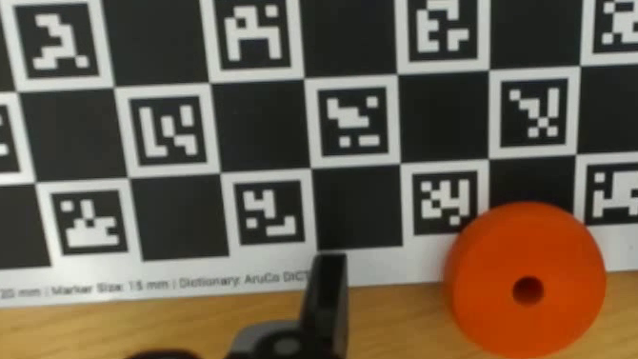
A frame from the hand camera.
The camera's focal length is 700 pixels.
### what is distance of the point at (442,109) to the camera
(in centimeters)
~15.2 cm

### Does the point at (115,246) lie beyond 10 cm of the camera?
Yes

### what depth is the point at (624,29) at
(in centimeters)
~14.5 cm

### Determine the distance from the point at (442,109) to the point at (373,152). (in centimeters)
~1.8 cm

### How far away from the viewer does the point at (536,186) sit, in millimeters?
~156 mm

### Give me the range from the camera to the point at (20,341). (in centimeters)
~18.0 cm

